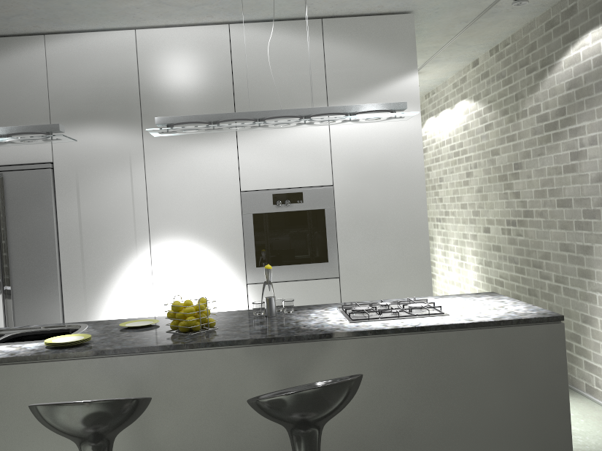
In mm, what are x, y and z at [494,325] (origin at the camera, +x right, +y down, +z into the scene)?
(894, 462, 3041)

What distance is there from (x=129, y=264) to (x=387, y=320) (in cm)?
234

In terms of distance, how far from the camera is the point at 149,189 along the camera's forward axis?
4791mm

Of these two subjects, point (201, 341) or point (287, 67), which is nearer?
point (201, 341)

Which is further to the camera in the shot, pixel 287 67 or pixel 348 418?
pixel 287 67

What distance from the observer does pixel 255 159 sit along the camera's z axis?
15.9 feet

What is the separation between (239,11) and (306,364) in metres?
2.74

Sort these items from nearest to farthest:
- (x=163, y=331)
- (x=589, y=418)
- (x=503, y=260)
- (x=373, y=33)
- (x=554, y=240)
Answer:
1. (x=163, y=331)
2. (x=589, y=418)
3. (x=373, y=33)
4. (x=554, y=240)
5. (x=503, y=260)

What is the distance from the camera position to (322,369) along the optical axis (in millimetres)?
2989

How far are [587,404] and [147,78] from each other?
4.02m

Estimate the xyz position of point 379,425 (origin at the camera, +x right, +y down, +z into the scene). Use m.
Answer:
(0.36, 0.92, 3.01)

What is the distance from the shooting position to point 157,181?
15.7 ft

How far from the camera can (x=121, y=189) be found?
4.77m

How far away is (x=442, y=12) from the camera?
16.5 feet

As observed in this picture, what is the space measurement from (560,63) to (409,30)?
3.89 feet

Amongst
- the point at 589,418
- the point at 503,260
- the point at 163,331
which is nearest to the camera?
the point at 163,331

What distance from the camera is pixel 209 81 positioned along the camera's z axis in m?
4.81

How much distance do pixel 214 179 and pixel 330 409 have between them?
9.07 feet

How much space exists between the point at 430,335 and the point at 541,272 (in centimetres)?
297

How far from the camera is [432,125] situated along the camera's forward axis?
8.57 meters

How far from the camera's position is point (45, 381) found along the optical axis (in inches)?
114

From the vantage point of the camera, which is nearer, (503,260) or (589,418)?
(589,418)

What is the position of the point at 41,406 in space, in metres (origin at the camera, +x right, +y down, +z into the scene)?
(-0.93, 0.65, 2.30)
